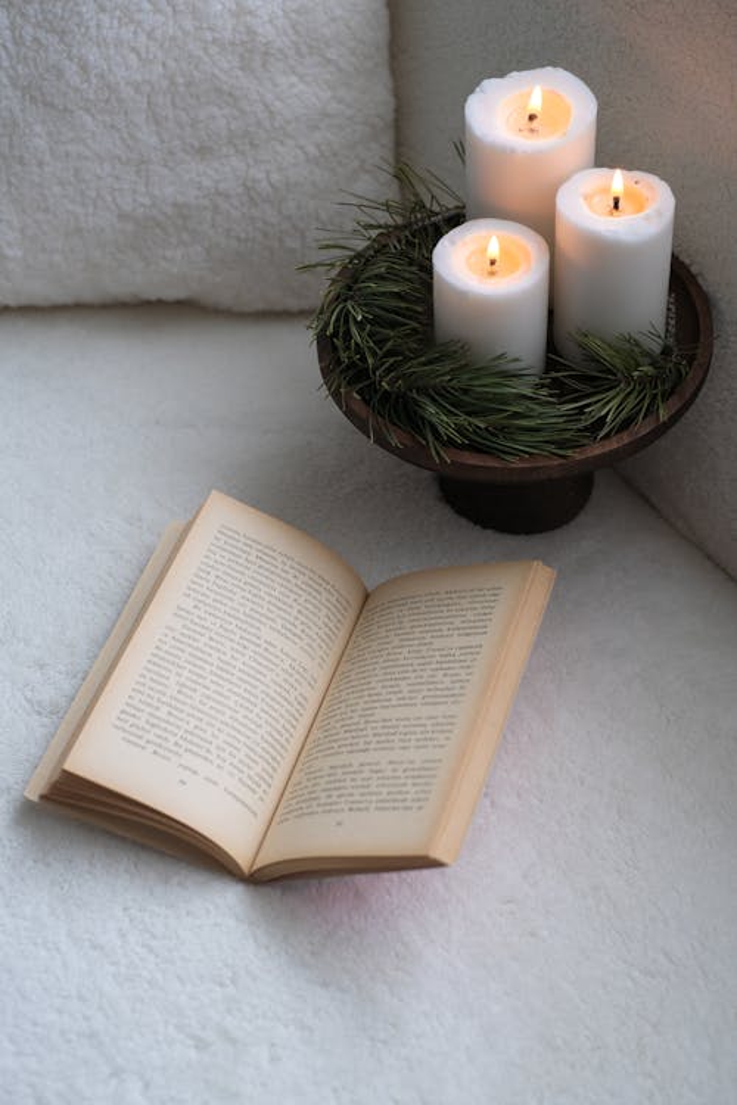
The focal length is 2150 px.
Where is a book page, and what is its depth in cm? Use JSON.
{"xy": [223, 675], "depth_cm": 103.4}
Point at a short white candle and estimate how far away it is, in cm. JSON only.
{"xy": [610, 257], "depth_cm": 102.7}
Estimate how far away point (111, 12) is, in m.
1.142
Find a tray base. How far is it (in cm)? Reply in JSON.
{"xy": [519, 503], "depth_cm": 112.1}
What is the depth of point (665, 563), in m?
1.123
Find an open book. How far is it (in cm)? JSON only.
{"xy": [292, 704], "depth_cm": 104.3}
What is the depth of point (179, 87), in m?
1.162
